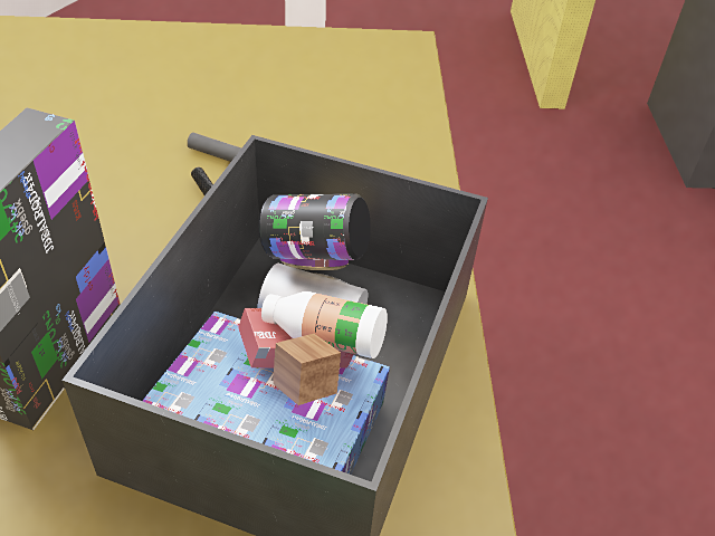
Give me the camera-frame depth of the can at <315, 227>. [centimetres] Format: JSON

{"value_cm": 86.5}

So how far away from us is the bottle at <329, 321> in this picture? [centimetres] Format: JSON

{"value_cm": 79.1}

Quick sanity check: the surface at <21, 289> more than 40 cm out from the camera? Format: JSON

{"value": true}

